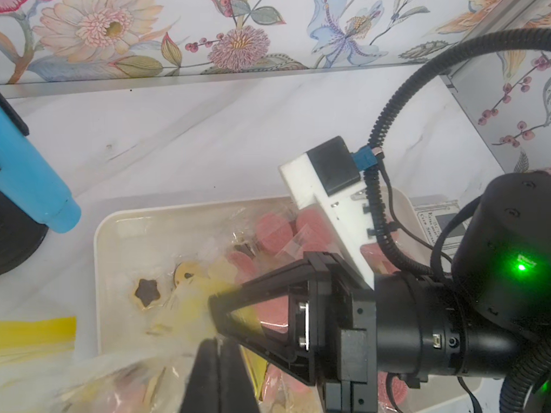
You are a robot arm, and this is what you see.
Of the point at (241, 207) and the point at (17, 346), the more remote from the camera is the point at (241, 207).
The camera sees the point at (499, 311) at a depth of 21.3 centimetres.
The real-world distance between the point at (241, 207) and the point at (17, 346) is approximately 24.2 centimetres.
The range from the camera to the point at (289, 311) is 24.9 centimetres.
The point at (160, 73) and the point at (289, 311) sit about 36.7 centimetres from each other.
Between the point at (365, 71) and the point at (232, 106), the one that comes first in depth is the point at (232, 106).
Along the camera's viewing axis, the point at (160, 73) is 47.4 centimetres out.
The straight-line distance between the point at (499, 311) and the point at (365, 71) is 48.9 centimetres.
